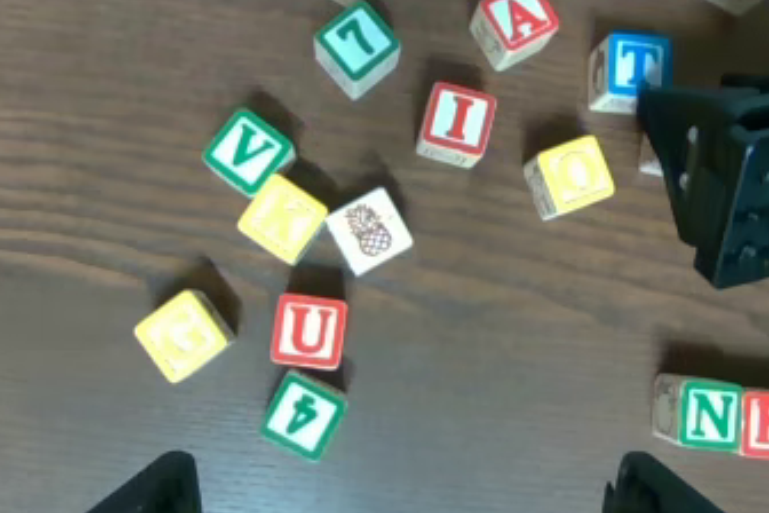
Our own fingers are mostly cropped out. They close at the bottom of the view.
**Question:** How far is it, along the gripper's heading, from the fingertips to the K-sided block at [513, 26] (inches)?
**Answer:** 11.2 in

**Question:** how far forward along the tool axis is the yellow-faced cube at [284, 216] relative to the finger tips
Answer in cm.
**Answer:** 23.0 cm

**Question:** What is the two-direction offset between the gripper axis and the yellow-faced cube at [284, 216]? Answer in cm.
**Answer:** 5.1 cm left, 6.8 cm down

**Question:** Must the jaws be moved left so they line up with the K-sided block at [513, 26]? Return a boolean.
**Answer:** false

